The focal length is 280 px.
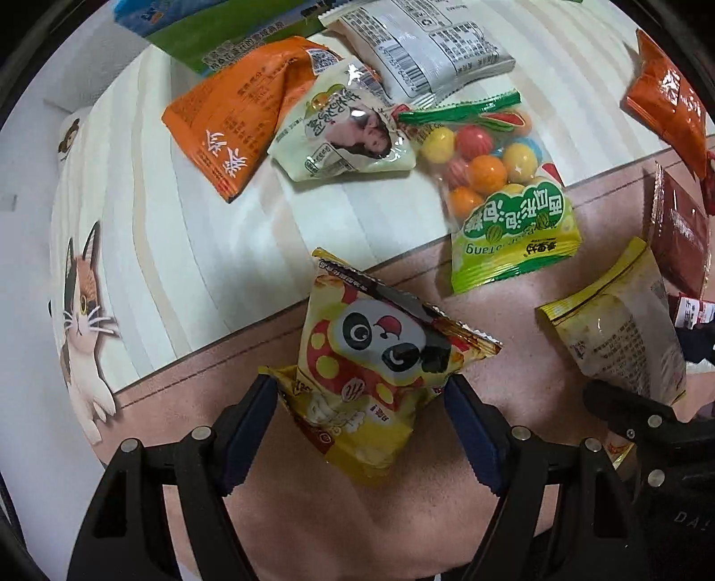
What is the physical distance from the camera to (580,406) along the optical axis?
0.19 metres

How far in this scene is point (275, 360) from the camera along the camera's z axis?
0.21 metres

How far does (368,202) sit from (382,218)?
0.68 inches

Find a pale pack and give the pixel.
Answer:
(344, 134)

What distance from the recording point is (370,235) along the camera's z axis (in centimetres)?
19.9

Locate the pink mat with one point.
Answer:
(224, 402)

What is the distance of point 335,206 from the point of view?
200 millimetres

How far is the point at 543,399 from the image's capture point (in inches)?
7.49

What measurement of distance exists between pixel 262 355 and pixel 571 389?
0.868ft

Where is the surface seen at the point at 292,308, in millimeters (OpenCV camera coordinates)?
(-51, -5, 207)

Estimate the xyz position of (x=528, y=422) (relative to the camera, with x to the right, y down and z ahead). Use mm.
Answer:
(142, 91, 193)

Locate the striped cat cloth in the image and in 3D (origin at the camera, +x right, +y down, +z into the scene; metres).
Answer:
[178,250], at (-0.170, -0.060, 0.216)

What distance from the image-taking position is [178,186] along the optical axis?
216mm

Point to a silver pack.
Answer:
(424, 45)

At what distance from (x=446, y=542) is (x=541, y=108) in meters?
0.45

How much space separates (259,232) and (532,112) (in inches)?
10.73

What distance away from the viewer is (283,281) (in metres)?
0.21

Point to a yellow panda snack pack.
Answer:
(371, 353)

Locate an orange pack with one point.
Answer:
(241, 130)

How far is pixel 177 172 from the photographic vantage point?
0.22 metres
